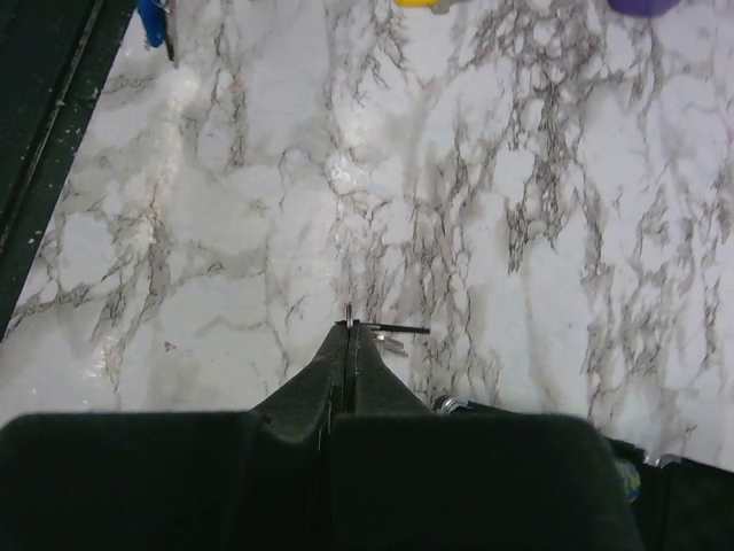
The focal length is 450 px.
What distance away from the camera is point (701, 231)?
0.493m

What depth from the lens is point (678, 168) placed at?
1.620ft

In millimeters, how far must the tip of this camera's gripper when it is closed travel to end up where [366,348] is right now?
27

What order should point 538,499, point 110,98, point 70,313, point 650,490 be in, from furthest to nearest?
point 650,490 → point 110,98 → point 70,313 → point 538,499

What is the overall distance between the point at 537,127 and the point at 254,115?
0.904ft

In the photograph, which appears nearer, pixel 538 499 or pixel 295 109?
pixel 538 499

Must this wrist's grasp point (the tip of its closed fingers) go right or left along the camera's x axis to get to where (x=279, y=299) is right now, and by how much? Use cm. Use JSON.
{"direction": "left", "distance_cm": 6.8}

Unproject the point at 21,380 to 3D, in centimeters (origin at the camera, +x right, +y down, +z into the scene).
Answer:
(-24.6, 7.2, 31.4)

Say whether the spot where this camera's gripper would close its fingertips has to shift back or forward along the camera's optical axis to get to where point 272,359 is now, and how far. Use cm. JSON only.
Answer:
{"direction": "forward", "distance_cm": 21.1}

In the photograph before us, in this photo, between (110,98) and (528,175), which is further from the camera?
(528,175)

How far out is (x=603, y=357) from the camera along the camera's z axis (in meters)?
0.442

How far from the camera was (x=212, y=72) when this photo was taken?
37.2 cm

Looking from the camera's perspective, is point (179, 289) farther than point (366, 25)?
No

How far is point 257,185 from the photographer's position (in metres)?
0.372

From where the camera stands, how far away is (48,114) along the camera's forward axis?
339 mm

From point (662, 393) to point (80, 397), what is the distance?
1.727ft

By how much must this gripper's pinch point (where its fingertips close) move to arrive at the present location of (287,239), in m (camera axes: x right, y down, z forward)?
(-0.062, -0.052, 0.225)

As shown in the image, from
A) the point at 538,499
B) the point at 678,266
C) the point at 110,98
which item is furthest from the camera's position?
the point at 678,266

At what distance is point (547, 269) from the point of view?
0.436 metres

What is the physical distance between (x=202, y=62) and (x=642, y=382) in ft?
1.672

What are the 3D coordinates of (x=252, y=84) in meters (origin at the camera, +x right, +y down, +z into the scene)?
(-0.099, -0.164, 0.380)

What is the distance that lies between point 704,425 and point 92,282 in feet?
1.942

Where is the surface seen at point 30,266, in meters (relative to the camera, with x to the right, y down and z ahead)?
(-0.248, -0.008, 0.324)

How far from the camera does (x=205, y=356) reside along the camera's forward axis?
13.68 inches

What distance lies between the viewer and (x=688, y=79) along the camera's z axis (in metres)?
0.512

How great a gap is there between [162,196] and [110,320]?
10.2 cm

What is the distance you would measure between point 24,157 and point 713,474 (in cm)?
60.3
